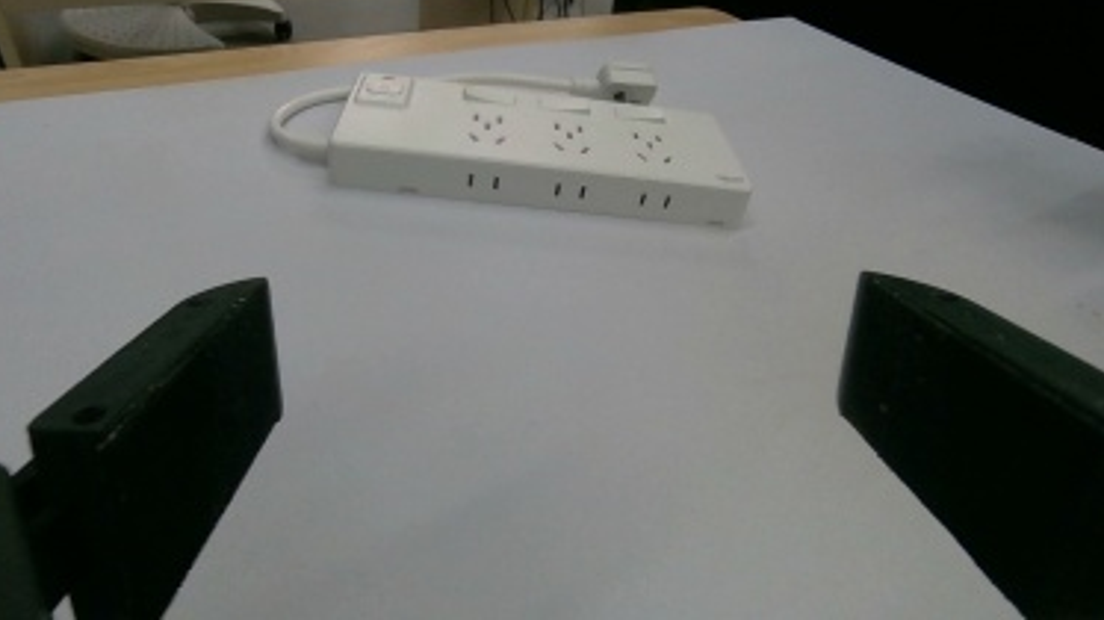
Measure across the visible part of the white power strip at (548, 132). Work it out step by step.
True size ≈ 25.4 cm
Edge pixels: (283, 104), (732, 152)
Size in the image = √((732 − 283)² + (152 − 104)²) = 452 px
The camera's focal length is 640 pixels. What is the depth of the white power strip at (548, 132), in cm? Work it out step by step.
Distance from the camera = focal length × true size / size in the image = 640 × 25.4 / 452 = 36.0 cm
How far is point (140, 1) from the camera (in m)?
1.294
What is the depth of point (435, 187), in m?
0.321
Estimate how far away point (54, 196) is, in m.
0.290
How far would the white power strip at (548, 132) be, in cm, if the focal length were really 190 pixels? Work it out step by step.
Distance from the camera = focal length × true size / size in the image = 190 × 25.4 / 452 = 10.7 cm
